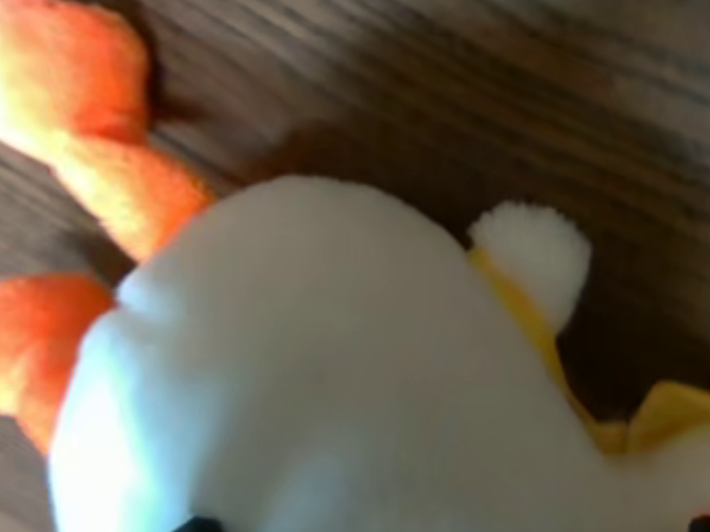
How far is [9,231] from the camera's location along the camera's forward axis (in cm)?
17.8

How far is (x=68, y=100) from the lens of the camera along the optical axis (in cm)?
12.9

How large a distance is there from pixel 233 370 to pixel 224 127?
0.211ft

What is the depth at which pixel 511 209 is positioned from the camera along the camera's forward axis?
0.114 meters

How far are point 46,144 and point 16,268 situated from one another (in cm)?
6.3

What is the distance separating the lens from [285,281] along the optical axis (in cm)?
9.7

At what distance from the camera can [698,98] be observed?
0.338 ft

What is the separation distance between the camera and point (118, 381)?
3.82 inches

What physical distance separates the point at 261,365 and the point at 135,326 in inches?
0.81

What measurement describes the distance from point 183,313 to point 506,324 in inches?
1.76

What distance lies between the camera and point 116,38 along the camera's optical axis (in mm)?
131

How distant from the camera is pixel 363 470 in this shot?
3.31 inches

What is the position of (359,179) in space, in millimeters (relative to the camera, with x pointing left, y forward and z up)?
(-1, 134, 16)

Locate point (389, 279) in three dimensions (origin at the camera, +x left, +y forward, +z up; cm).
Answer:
(-0.5, 9.7, -0.2)

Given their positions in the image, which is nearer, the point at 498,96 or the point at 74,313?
the point at 498,96

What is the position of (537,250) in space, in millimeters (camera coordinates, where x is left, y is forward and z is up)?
(-29, 110, 2)

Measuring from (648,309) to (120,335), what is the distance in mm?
86

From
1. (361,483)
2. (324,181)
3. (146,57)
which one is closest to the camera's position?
(361,483)

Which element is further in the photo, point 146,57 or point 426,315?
point 146,57

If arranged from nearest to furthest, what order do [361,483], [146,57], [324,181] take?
[361,483], [324,181], [146,57]

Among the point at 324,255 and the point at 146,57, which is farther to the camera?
the point at 146,57

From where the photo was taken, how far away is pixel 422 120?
124 millimetres

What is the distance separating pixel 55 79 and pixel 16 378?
5.6 centimetres
